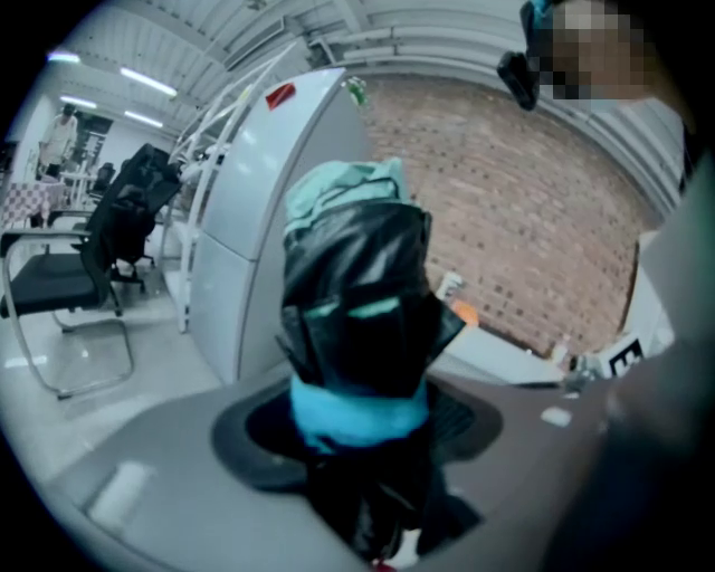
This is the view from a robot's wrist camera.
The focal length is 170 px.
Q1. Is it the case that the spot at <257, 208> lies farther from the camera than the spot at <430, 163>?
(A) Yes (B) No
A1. B

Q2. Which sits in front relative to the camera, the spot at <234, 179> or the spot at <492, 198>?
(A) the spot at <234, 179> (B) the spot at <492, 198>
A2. A

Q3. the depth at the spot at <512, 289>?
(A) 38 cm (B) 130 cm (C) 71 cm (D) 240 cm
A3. C

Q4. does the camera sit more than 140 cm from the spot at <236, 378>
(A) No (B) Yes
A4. A

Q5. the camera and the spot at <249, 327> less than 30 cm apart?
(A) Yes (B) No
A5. B

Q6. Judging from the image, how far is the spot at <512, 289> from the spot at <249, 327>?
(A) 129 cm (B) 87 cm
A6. A

